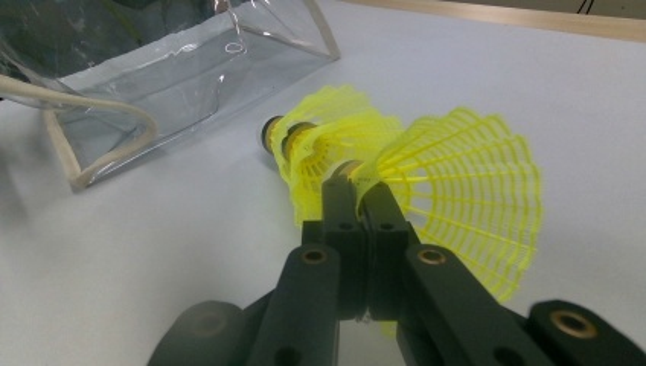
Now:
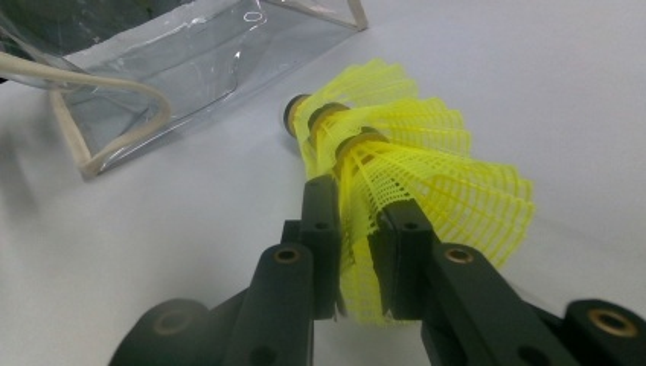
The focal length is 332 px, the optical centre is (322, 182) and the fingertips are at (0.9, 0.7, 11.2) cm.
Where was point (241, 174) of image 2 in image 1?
[220, 186]
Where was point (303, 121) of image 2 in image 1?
[279, 139]
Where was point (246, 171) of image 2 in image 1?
[224, 184]
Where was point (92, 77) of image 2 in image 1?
[85, 98]
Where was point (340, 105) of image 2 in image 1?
[309, 124]
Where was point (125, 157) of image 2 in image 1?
[113, 171]
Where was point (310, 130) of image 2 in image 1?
[283, 147]
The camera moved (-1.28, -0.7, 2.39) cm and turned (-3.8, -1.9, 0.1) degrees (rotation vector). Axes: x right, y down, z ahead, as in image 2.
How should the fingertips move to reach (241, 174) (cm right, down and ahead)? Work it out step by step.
In image 1: (220, 186)
Lens distortion: small, but the parallax is too slight for a reliable depth
Depth: about 19.2 cm
Right of the camera = (x - centre x) * depth / focal length = (241 - 322) * 19.2 / 332 = -4.7 cm
Down from the camera = (y - centre y) * depth / focal length = (174 - 182) * 19.2 / 332 = -0.5 cm
Offset = (right, down, depth) - fingertips = (-4.7, -0.5, 19.2) - (0.9, 0.7, 11.2) = (-5.6, -1.2, 8.0) cm
Between the fingers? no
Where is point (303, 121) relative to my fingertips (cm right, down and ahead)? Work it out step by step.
In image 1: (279, 139)
Lens distortion: small, but the parallax is too slight for a reliable depth
Depth: about 17.2 cm
Right of the camera = (x - centre x) * depth / focal length = (303 - 322) * 17.2 / 332 = -1.0 cm
Down from the camera = (y - centre y) * depth / focal length = (121 - 182) * 17.2 / 332 = -3.2 cm
Offset = (right, down, depth) - fingertips = (-1.0, -3.2, 17.2) - (0.9, 0.7, 11.2) = (-1.9, -3.9, 6.0) cm
Between the fingers? no
